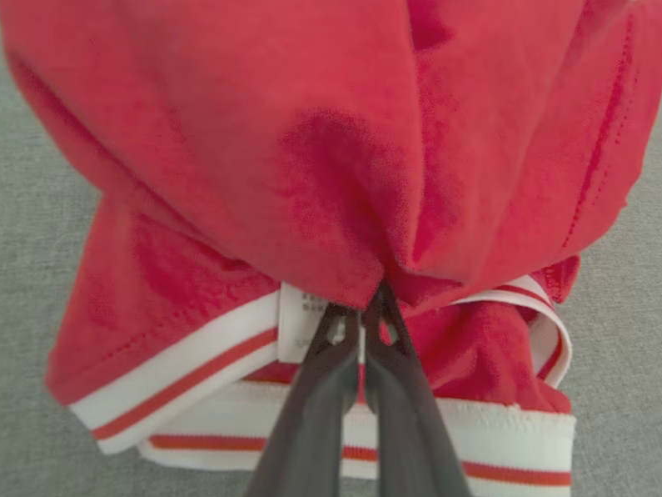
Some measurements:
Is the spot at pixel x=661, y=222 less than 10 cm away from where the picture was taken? no
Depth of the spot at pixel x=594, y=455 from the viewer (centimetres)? 11.7 cm
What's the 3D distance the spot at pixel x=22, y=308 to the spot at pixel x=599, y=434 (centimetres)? 18.9 cm
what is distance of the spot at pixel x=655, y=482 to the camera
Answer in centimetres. 11.4 cm
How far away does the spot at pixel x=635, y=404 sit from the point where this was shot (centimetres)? 12.7 cm
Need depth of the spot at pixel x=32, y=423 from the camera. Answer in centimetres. 11.7 cm
